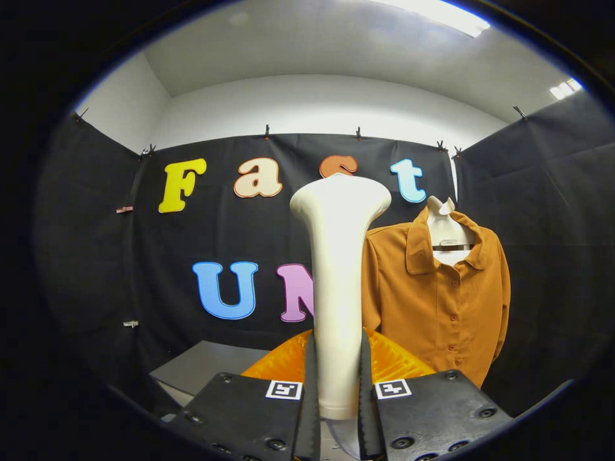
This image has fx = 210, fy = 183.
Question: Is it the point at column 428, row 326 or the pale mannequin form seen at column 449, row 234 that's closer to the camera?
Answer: point at column 428, row 326

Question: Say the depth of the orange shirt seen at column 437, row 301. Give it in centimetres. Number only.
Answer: 36.0

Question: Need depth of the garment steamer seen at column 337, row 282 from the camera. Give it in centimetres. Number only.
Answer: 12.4

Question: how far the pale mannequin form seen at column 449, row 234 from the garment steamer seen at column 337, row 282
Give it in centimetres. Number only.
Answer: 42.2

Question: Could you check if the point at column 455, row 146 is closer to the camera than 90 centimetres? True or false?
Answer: False.

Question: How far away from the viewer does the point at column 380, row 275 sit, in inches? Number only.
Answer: 15.8

